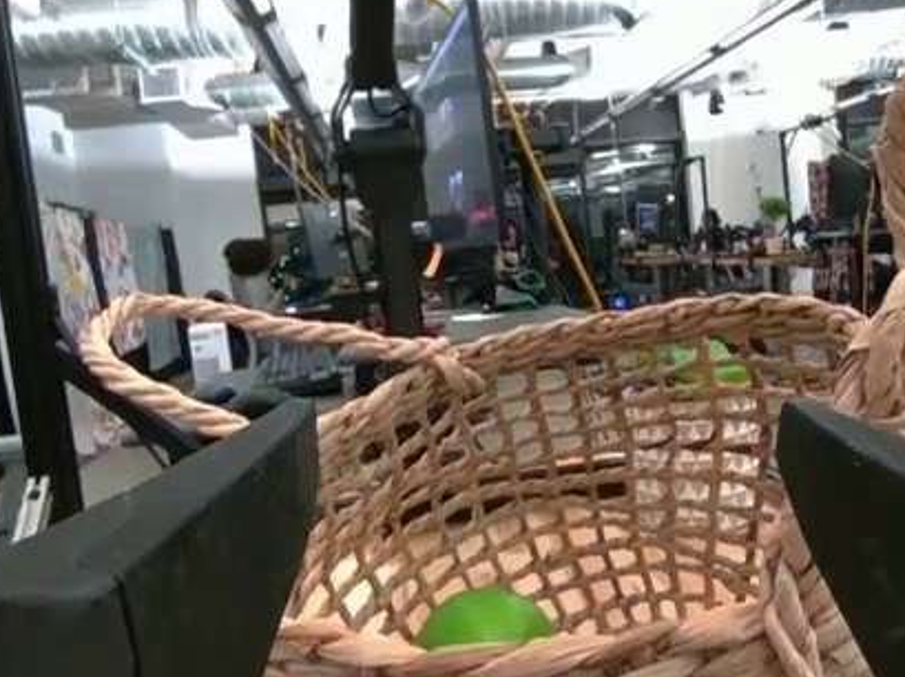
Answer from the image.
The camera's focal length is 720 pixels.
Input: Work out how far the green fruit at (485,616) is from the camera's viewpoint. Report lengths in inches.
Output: about 14.8 inches
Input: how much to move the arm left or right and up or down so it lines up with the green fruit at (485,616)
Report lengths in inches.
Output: 0.6 inches left; 9.1 inches down
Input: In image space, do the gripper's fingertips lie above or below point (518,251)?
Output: below
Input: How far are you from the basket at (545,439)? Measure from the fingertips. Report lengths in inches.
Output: about 11.9 inches
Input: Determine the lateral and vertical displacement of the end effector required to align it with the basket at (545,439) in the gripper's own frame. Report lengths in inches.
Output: 0.7 inches right; 6.3 inches down
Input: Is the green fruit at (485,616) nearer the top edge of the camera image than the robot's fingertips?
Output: no
